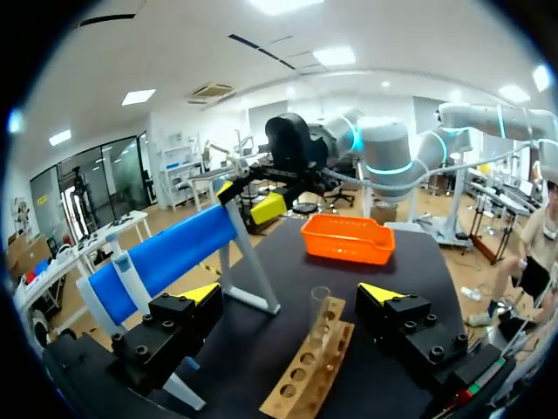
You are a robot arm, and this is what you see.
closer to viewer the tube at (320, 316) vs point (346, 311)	The tube at (320, 316)
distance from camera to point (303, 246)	652 millimeters
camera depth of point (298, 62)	2393 millimeters
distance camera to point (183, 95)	2912 millimeters
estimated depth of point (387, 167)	305 millimeters
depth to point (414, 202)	1638 millimeters
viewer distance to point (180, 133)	3750 millimeters
